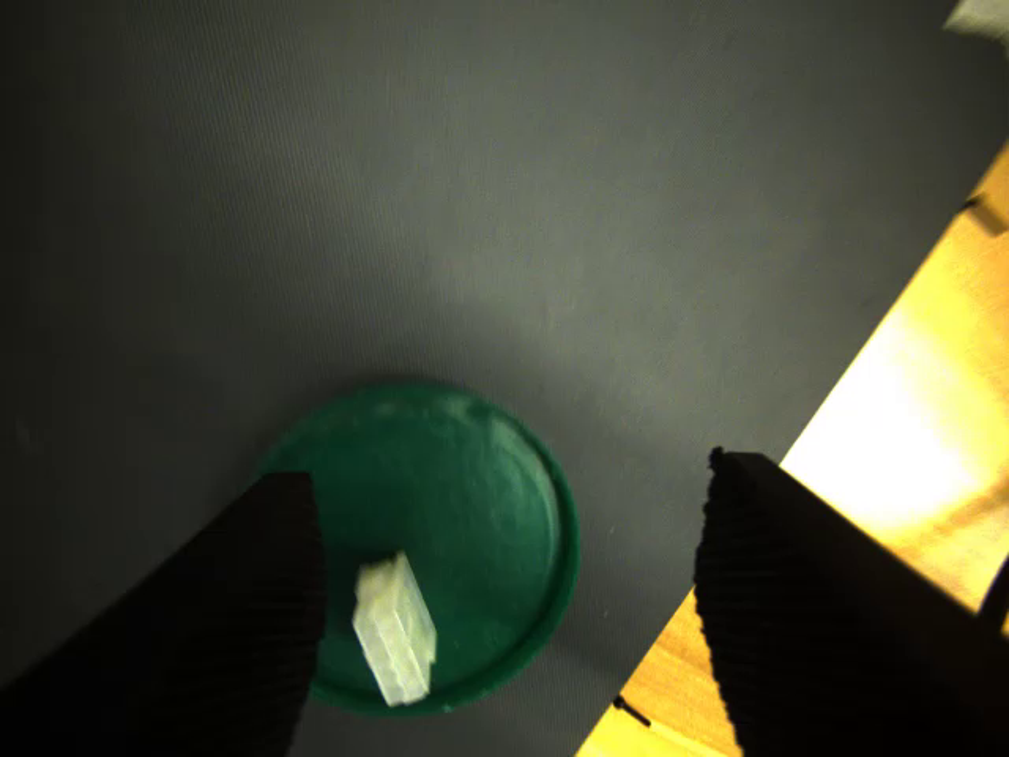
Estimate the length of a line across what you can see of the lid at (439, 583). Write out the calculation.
Physical size ≈ 7.6 cm
Edge pixels: (394, 383), (466, 703)
Size in the image = √((466 − 394)² + (703 − 383)²) = 328 px
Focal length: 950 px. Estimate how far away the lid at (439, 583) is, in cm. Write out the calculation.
Depth = focal length × physical size ÷ size in the image = 950 × 7.6 ÷ 328 = 22.0 cm
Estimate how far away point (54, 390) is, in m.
0.20
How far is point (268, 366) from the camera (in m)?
0.21
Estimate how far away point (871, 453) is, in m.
0.23
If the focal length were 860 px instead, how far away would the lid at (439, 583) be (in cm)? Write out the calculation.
Depth = focal length × physical size ÷ size in the image = 860 × 7.6 ÷ 328 = 19.9 cm
